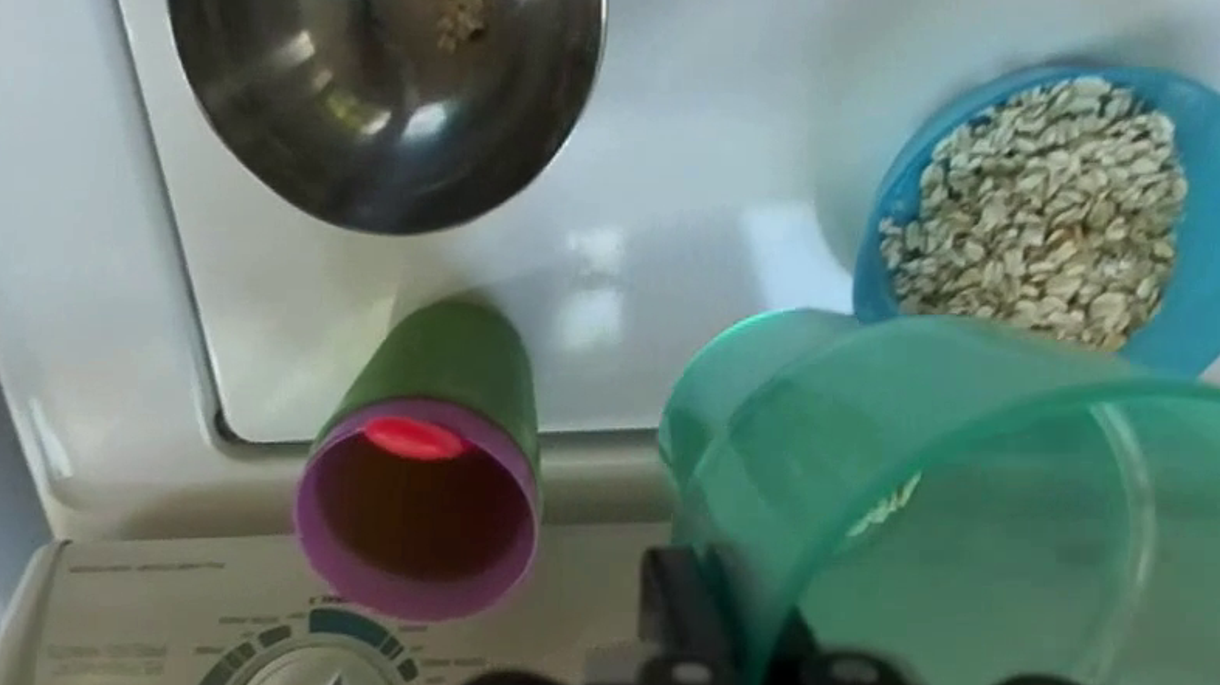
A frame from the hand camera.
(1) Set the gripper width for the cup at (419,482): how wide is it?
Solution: approx. 71 millimetres
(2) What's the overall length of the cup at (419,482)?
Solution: approx. 109 millimetres
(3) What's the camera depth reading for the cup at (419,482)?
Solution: approx. 404 millimetres
